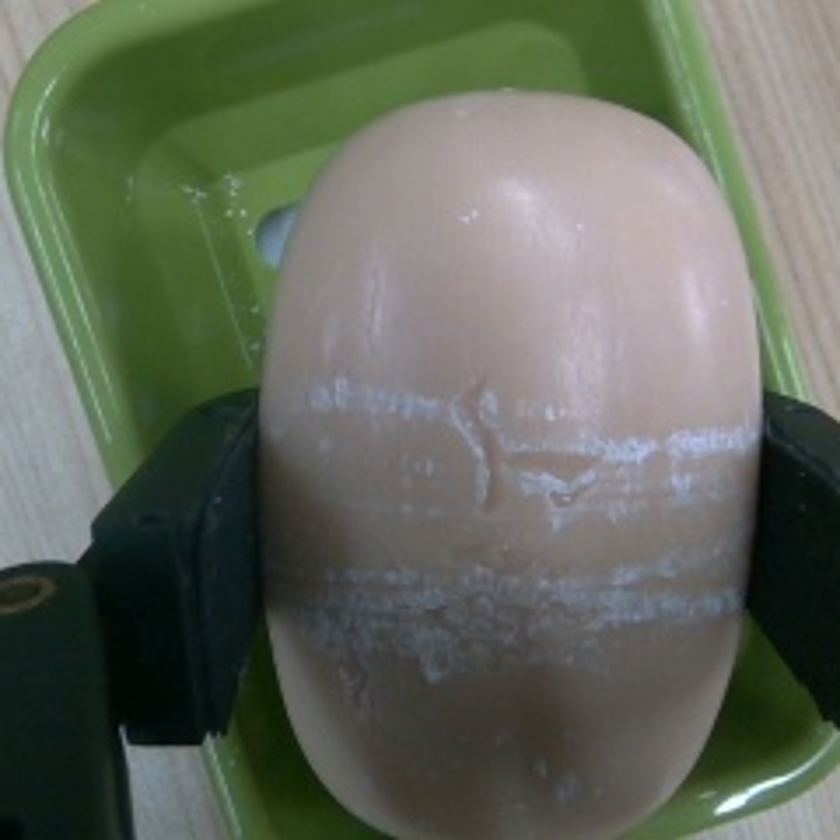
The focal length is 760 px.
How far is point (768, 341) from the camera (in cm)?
8.9
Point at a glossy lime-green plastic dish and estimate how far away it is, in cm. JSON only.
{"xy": [190, 99], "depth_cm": 11.0}
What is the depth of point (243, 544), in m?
0.082
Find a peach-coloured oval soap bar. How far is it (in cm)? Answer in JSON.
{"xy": [509, 411], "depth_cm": 7.4}
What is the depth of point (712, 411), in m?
0.079
